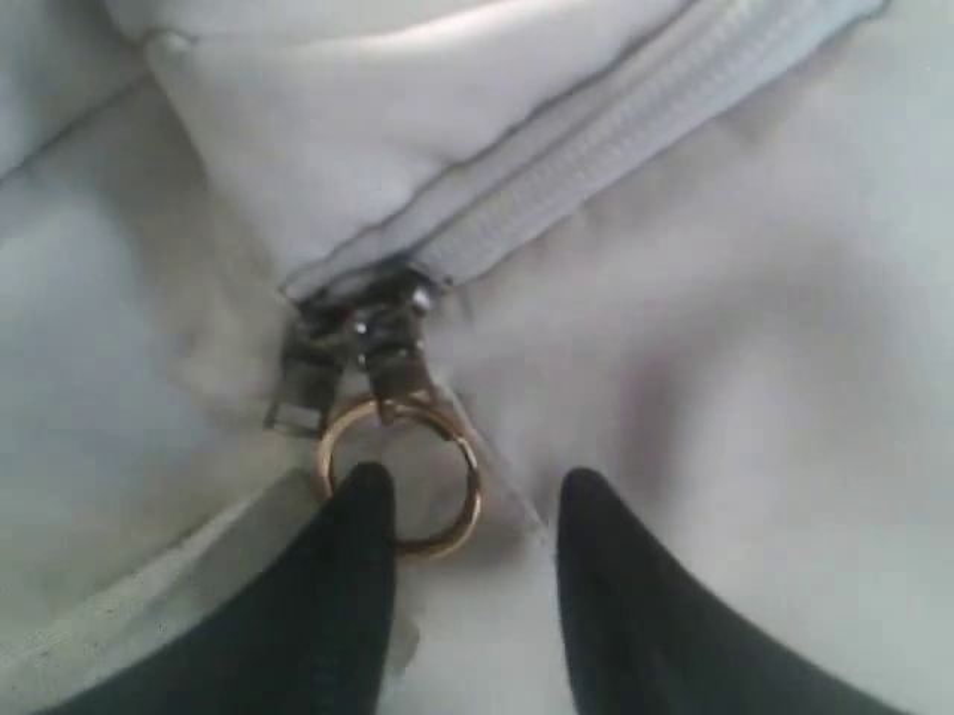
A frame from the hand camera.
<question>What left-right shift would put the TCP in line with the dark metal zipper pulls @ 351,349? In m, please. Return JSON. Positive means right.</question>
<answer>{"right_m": -0.022}</answer>
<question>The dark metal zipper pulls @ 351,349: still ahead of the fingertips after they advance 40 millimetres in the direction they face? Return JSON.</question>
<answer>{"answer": false}</answer>
